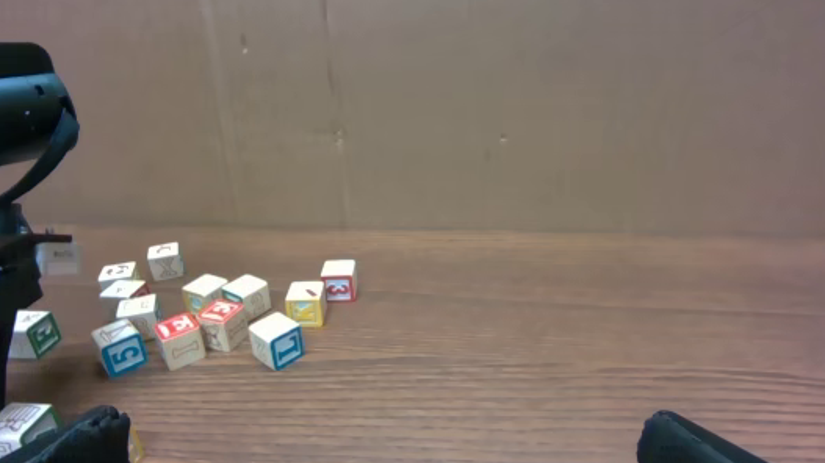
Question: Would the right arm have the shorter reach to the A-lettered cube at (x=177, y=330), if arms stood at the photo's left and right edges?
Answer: no

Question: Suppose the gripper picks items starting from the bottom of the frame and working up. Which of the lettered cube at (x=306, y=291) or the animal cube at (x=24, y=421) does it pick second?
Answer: the lettered cube

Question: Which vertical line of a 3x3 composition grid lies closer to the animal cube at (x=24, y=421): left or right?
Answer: left

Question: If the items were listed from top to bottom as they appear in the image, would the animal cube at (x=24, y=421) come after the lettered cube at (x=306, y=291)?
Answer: yes

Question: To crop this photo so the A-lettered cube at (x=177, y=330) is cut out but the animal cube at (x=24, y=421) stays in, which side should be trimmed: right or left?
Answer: right

